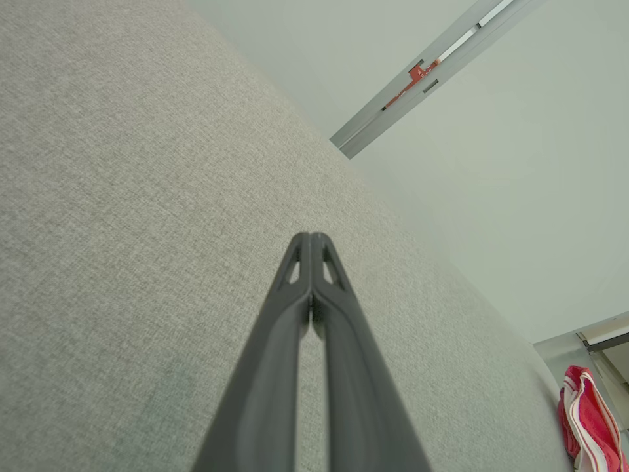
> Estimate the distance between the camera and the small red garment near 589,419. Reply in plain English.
18.3 in, roughly.
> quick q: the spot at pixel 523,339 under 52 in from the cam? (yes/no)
Yes
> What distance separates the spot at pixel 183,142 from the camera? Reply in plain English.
Maybe 8.6 in.
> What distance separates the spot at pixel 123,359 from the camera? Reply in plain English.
Estimated at 5.4 in.
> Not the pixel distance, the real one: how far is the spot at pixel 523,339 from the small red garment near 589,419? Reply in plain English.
About 5.6 in, straight-line.
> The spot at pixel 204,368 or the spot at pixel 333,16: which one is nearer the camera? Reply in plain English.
Closer: the spot at pixel 204,368
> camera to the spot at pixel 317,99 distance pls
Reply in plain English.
It's about 27.8 in away.
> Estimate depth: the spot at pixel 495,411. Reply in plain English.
Its depth is about 13.3 in.
